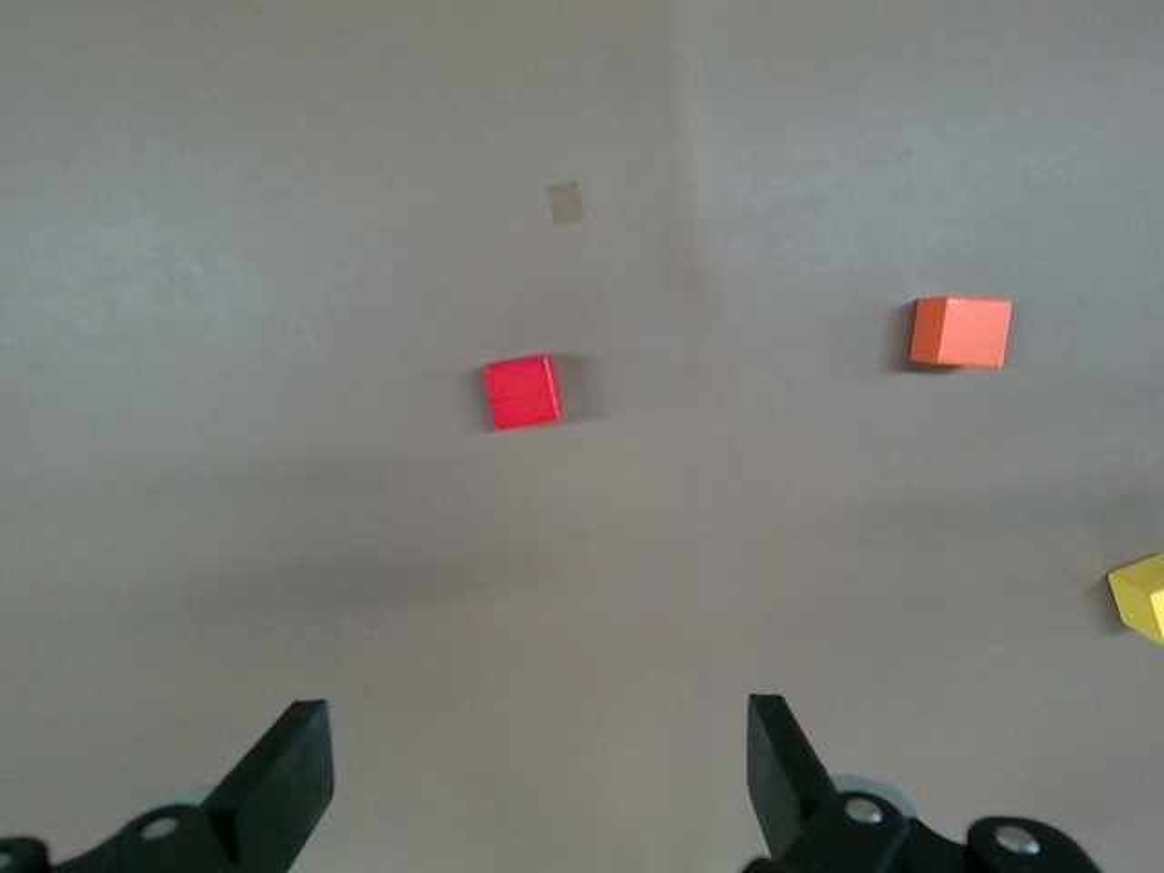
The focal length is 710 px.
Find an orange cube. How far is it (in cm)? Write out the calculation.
Pixel: (959, 331)
Opposite edges: (958, 363), (962, 296)
Apparent span = √((962 - 958)² + (363 - 296)²) = 67 px
Actual span ≈ 4.9 cm
Distance from the camera = focal length × actual span / apparent span = 710 × 4.9 / 67 = 51.9 cm
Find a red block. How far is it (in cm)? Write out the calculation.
Pixel: (522, 382)
Opposite edges: (487, 398), (557, 386)
Apparent span = √((557 - 487)² + (398 - 386)²) = 71 px
Actual span ≈ 5.3 cm
Distance from the camera = focal length × actual span / apparent span = 710 × 5.3 / 71 = 53.0 cm
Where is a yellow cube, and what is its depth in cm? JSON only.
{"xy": [1137, 582], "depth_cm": 56.1}
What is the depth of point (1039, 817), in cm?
62.9
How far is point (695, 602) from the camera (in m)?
0.596
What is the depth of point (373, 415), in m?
0.571
